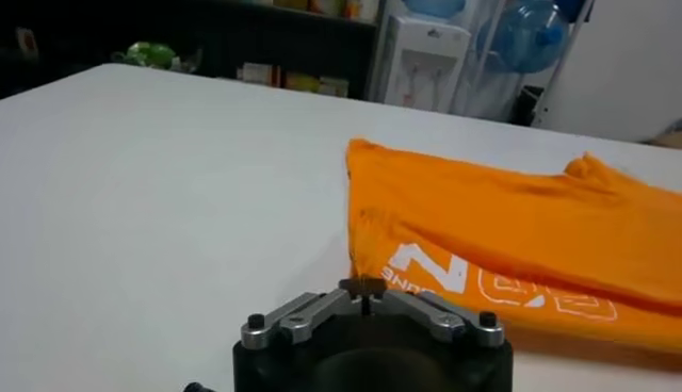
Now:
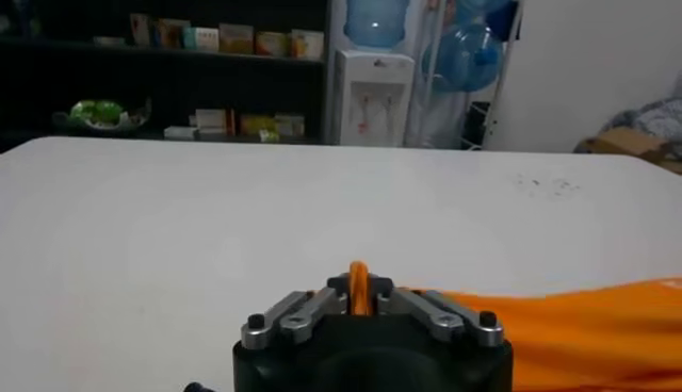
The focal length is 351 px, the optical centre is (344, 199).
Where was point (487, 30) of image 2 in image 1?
[554, 8]
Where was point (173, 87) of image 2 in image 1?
[224, 38]
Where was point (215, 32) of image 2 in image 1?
out of view
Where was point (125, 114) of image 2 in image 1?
[177, 59]
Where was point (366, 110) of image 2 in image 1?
[413, 80]
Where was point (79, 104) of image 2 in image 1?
[135, 45]
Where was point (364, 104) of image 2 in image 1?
[413, 75]
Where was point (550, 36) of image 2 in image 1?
[624, 22]
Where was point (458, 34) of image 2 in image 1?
[522, 10]
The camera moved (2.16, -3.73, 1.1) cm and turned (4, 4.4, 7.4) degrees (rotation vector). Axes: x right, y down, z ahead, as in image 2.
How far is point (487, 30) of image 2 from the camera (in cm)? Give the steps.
In image 1: (554, 8)
Lens distortion: small
Corrected for the turn = (554, 8) rotated by (-4, -4.4, -7.4) degrees = (490, 23)
Shift in y = 23 - 30 = -7 px, too small to triangulate
Estimated depth: about 155.5 cm
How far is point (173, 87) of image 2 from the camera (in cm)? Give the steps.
In image 1: (224, 38)
Lens distortion: small
Corrected for the turn = (224, 38) rotated by (-4, -4.4, -7.4) degrees = (178, 81)
Shift in y = 81 - 87 = -6 px, too small to triangulate
Estimated depth: about 171.3 cm
